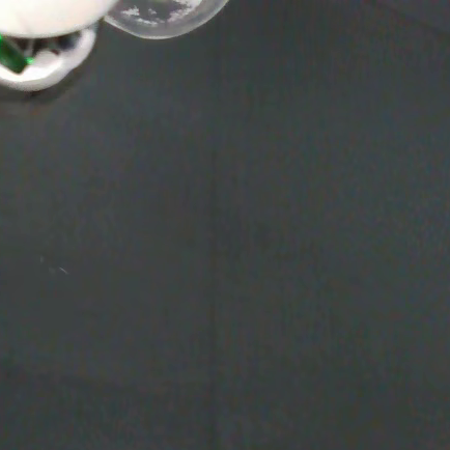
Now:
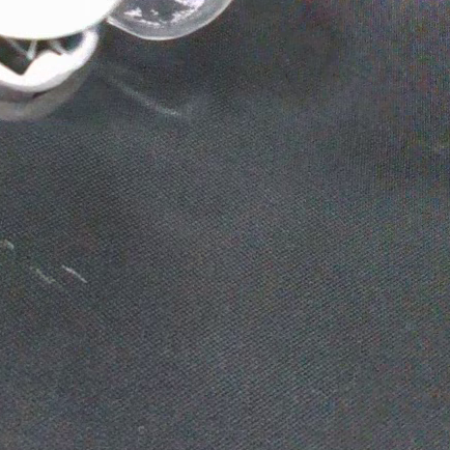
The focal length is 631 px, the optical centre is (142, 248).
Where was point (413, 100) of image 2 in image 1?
[193, 212]
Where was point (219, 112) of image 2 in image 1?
[119, 213]
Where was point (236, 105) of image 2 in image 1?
[126, 210]
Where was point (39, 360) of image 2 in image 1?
[55, 297]
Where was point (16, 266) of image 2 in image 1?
[46, 264]
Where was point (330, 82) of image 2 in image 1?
[162, 204]
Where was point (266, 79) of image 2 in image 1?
[137, 201]
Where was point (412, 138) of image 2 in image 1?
[193, 227]
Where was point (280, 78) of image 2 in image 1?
[143, 201]
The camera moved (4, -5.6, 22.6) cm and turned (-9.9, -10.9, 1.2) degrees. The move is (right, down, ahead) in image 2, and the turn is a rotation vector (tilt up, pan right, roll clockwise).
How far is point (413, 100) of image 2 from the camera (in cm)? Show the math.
Match in image 1: (193, 212)
Lens distortion: small
With the camera's turn undone = (193, 212) rotated by (9.9, 10.9, -1.2) degrees = (319, 94)
Parallax in x = 319 − 413 = -94 px
Pixels from centre = 319 − 142 = 177 px
Depth = (focal length × move right − pixels from centre × move ahead) ÷ parallax = (631 × 4 − 177 × 22.6) ÷ (-94) = (2524 − 4000.2) ÷ (-94) = -1476.2 ÷ (-94) = 15.7 cm
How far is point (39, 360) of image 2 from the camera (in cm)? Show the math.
Match in image 1: (55, 297)
Lens distortion: small
With the camera's turn undone = (55, 297) rotated by (9.9, 10.9, -1.2) degrees = (176, 188)
Parallax in y = 188 − 360 = -172 px
Pixels from centre = 188 − 248 = -60 px
Depth = (focal length × move down − pixels from centre × move ahead) ÷ parallax = (631 × (-5.6) − (-60) × 22.6) ÷ (-172) = (-3533.6 − (-1356)) ÷ (-172) = -2177.6 ÷ (-172) = 12.7 cm
